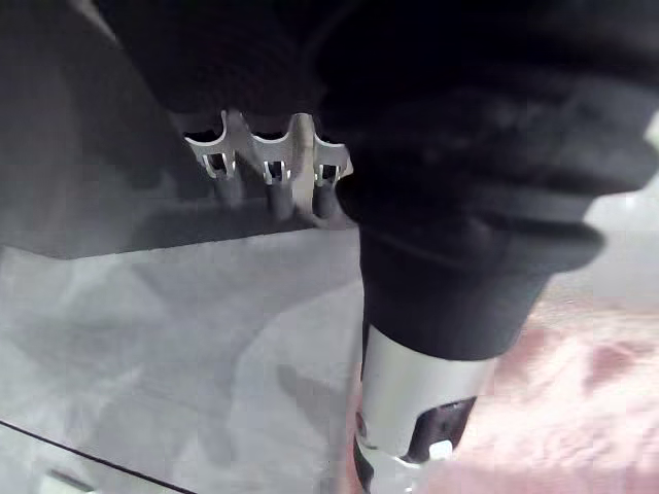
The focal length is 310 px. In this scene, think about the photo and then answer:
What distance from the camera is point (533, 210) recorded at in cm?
5.0

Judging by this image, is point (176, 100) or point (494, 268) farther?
point (176, 100)

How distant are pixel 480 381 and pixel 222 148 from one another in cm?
11.8

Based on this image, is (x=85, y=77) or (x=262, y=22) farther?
(x=85, y=77)

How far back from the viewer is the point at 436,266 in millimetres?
58

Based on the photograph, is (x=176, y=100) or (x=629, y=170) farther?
(x=176, y=100)

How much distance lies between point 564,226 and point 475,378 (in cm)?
3.5

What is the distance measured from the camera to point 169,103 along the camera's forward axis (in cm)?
7.7

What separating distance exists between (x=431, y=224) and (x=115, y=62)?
0.415 feet

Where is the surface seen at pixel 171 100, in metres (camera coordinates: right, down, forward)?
(-0.041, -0.038, 0.076)

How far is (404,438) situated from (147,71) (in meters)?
0.11

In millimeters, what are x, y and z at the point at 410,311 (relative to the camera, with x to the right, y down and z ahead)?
(15, 12, 65)

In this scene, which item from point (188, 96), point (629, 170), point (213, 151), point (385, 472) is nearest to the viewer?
point (629, 170)

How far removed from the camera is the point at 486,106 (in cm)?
4.7

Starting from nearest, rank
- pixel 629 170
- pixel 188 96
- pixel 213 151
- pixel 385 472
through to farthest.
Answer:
pixel 629 170 → pixel 188 96 → pixel 385 472 → pixel 213 151

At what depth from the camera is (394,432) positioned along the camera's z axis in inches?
3.33

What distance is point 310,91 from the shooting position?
6.6 centimetres

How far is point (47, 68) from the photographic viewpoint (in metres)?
0.11

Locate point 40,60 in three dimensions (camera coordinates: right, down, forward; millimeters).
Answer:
(-105, -69, 108)

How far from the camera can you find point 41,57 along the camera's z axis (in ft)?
0.35

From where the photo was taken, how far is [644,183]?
0.176ft

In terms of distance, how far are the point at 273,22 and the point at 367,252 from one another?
0.152 ft
